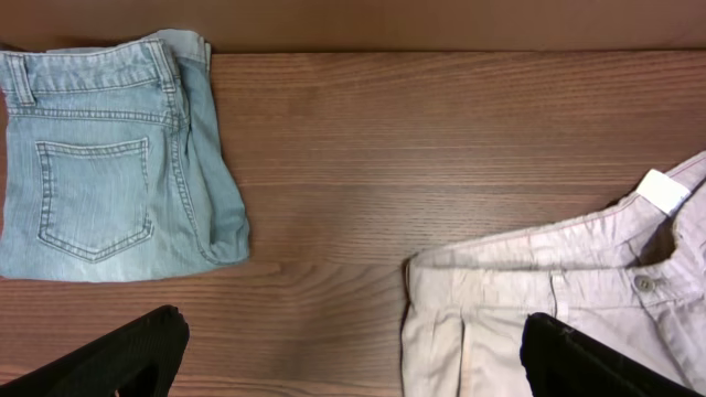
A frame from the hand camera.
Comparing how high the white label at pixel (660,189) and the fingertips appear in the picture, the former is higher.
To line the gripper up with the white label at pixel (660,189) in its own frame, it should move 33.6 cm right and 8.9 cm down.
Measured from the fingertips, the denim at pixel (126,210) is 38.0 cm away.
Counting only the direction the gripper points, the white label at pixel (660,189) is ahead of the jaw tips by 28.5 cm.
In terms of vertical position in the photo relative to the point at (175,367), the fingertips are further up.
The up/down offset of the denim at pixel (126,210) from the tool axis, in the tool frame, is 10.7 cm down.
